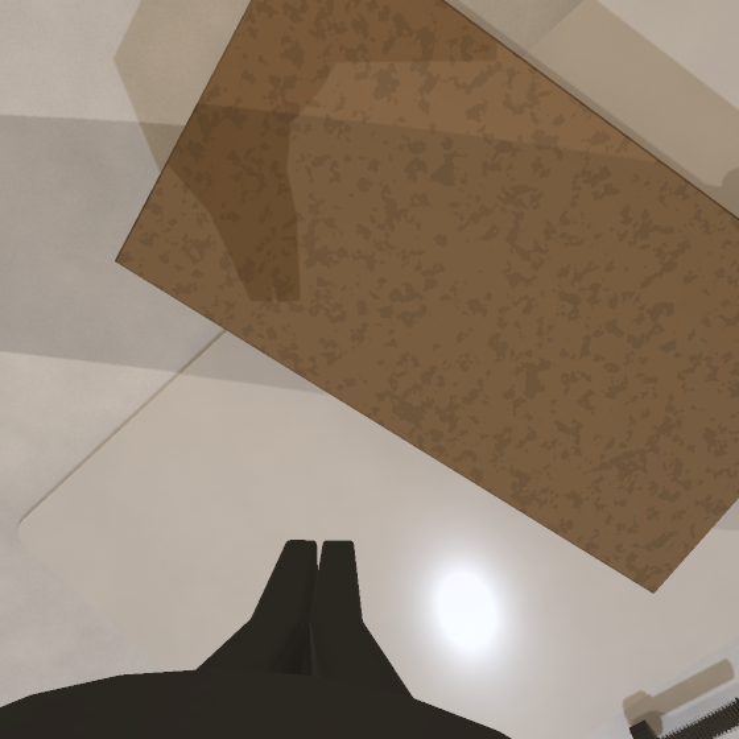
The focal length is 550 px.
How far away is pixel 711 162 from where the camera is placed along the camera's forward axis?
18.4cm

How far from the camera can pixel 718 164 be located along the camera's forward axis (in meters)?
0.184

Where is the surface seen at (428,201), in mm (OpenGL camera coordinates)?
(14, 40, -131)

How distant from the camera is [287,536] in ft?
0.719

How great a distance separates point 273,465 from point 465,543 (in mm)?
82

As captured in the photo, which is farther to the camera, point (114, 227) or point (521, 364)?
point (114, 227)

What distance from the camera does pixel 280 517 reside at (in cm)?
21.7

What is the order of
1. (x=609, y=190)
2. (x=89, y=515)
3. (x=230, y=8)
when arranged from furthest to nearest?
1. (x=89, y=515)
2. (x=230, y=8)
3. (x=609, y=190)

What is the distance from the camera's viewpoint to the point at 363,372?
14.1cm

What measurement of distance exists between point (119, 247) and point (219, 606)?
0.484 ft

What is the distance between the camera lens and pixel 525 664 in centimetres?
23.2

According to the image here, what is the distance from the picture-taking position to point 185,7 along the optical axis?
0.176 meters

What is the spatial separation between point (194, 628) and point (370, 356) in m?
0.161

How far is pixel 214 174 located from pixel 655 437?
130 millimetres

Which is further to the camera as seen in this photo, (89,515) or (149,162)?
(89,515)

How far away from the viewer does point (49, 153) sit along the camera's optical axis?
0.187 meters

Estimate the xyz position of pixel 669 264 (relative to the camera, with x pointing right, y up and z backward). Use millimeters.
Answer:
(73, 26, -134)
